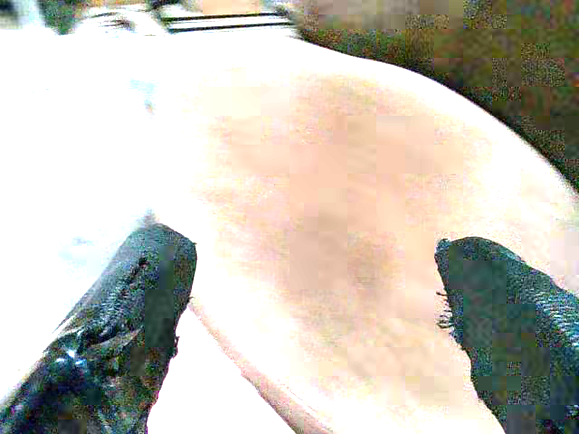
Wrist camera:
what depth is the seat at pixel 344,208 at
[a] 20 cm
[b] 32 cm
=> [b]
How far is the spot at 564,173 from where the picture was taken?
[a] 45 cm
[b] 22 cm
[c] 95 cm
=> [a]
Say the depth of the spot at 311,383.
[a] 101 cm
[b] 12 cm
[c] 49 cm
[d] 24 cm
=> [d]
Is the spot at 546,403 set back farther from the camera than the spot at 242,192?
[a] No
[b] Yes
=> [a]
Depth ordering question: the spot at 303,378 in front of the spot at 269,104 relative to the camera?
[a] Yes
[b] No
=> [a]
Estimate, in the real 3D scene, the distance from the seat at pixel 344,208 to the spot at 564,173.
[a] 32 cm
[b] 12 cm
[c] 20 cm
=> [a]
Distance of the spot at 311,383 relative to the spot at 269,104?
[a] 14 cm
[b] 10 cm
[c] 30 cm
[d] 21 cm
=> [c]
